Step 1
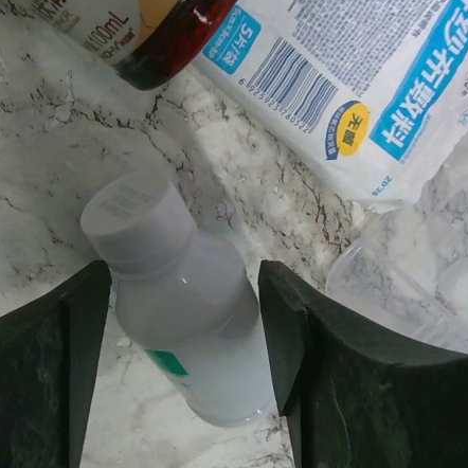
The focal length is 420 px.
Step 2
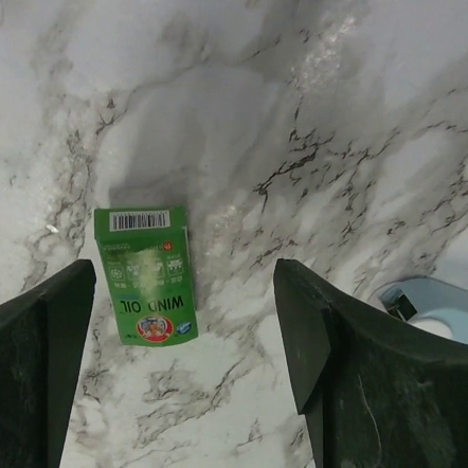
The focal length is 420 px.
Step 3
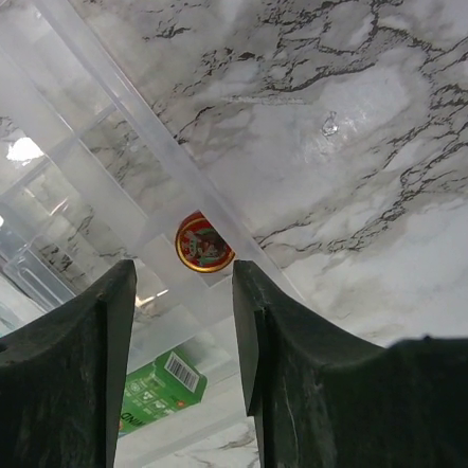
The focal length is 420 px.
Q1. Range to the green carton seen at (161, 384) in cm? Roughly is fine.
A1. 19

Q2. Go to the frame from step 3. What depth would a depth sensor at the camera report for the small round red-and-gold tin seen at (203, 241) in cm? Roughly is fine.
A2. 17

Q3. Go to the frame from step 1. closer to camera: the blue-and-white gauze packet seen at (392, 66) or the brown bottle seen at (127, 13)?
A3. brown bottle

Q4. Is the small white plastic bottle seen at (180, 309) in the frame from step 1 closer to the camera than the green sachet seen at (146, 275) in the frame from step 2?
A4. Yep.

